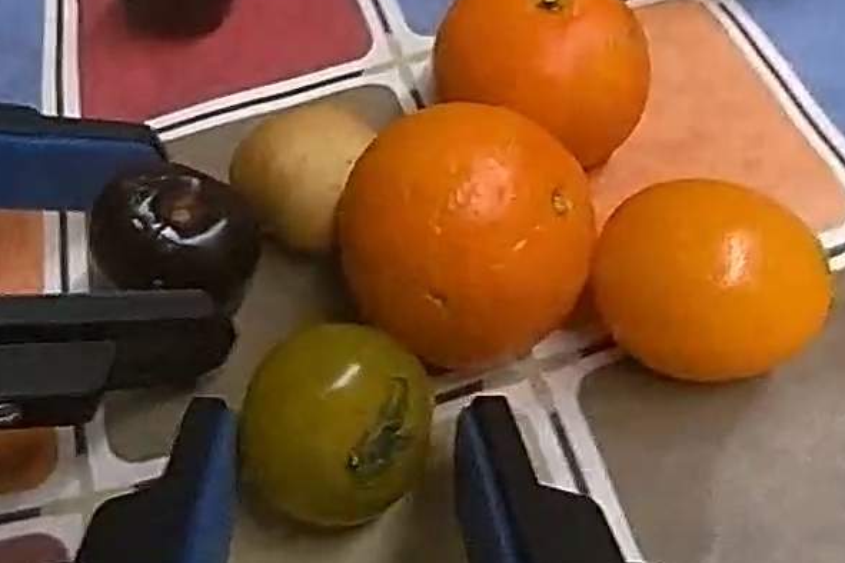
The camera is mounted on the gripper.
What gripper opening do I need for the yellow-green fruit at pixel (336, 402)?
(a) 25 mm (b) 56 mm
a
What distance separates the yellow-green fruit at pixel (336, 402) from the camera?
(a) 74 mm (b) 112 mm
b
